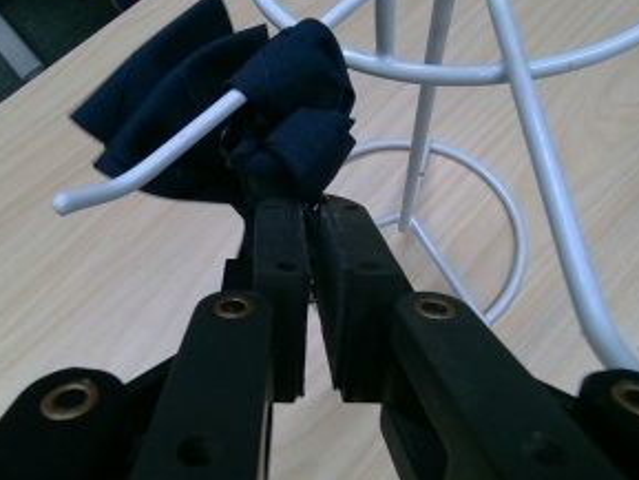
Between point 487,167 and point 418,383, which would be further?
point 487,167

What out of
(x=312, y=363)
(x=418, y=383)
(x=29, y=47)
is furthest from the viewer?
(x=29, y=47)

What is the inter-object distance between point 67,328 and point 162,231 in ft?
0.277

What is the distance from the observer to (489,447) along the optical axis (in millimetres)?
52

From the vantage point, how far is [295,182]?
4.81 inches

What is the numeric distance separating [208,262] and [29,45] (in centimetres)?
131.4

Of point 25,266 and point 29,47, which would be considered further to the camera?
point 29,47

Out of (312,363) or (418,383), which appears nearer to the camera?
(418,383)

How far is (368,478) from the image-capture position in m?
0.247

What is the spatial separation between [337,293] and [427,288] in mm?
207

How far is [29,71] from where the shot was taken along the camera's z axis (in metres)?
1.175

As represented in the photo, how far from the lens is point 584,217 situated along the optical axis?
0.302 m

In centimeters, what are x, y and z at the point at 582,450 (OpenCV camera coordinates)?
(2.7, 2.2, 5.3)

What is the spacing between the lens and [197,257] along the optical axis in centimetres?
30.1

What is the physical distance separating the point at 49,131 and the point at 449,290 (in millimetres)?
311

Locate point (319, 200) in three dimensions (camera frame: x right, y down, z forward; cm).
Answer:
(0.0, -1.1, 12.8)

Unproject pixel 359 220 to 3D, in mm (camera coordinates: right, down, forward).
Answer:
(9, -4, 109)

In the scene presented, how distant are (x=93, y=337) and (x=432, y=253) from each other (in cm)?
20.7

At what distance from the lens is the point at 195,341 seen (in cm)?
6.7

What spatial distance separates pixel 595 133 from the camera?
325mm

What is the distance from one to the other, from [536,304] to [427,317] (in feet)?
0.754

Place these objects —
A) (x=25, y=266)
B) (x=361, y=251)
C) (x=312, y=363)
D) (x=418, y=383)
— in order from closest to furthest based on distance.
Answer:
(x=418, y=383) < (x=361, y=251) < (x=312, y=363) < (x=25, y=266)

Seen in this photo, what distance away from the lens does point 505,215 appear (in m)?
0.303
